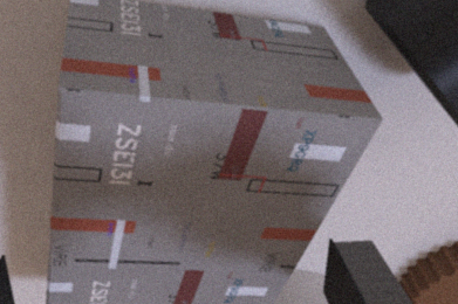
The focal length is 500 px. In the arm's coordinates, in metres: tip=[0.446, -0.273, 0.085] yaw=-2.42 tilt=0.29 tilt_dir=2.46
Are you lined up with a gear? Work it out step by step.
Gear: pixel (444, 284)
Going straight down, the gripper lands at: (159, 176)
Error right in the picture: about 0.116 m
Error up in the picture: about -0.067 m
Picture right, in the arm's axes = (cos(yaw), sin(yaw)) = (cos(-2.42), sin(-2.42)) = (-0.751, -0.661)
Picture up, in the arm's axes = (-sin(yaw), cos(yaw)) = (0.661, -0.751)
Move = error right * picture right + error up * picture up = 0.116 * (-0.751, -0.661) + (-0.067) * (0.661, -0.751) = (-0.131, -0.026) m
Goal = tip + move = (0.446, -0.273) + (-0.131, -0.026) = (0.315, -0.299) m
Length of the move = sqrt((-0.131)^2 + (-0.026)^2) = 0.134 m
Lined up (within 0.02 m)? 0.134 >= 0.02, so no
